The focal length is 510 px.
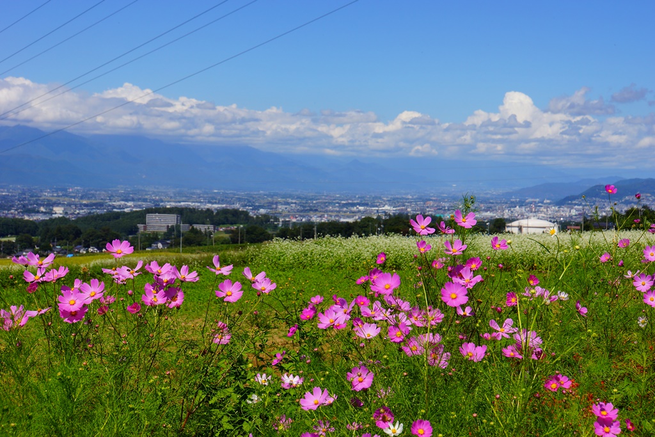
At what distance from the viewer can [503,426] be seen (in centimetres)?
157

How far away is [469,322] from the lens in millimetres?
2363

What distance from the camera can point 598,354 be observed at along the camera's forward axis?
2727 millimetres

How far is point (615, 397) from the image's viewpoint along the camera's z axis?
1.92 m

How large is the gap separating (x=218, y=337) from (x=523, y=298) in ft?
4.09

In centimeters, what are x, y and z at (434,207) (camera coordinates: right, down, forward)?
(1456, -148, 6938)

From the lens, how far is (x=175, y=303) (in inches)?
80.6

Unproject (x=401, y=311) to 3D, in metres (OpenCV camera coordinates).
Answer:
(0.29, 0.37, 2.03)

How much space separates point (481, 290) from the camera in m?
2.37

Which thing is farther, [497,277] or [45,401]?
[497,277]

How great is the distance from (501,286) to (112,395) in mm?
2162

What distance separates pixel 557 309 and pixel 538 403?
0.43 metres

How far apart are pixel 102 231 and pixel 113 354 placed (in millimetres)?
44493

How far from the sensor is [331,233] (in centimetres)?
2598

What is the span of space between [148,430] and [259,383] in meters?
0.51

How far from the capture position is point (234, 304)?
498 cm

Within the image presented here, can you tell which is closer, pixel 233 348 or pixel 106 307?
pixel 106 307

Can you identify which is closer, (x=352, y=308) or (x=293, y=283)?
(x=352, y=308)

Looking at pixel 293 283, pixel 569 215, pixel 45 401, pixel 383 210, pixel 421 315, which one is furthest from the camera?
pixel 383 210

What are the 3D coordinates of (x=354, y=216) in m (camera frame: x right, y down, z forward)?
(3.99, -0.28, 74.94)

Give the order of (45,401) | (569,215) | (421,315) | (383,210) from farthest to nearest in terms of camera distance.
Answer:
(383,210) > (569,215) > (421,315) > (45,401)

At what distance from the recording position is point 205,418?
2.23 m

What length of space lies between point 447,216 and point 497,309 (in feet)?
3.76
